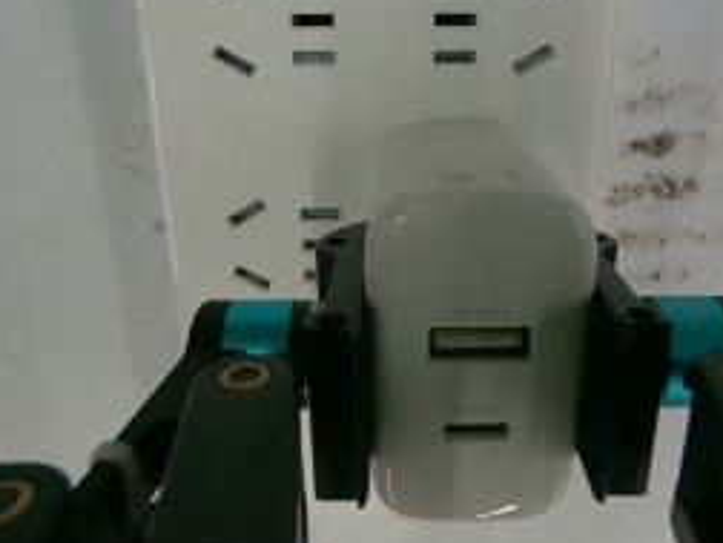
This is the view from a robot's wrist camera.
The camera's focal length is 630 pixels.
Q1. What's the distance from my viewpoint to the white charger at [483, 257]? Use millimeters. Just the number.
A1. 80

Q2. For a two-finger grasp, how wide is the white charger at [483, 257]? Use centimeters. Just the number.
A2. 2.8

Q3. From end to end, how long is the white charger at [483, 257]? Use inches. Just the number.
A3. 2.7

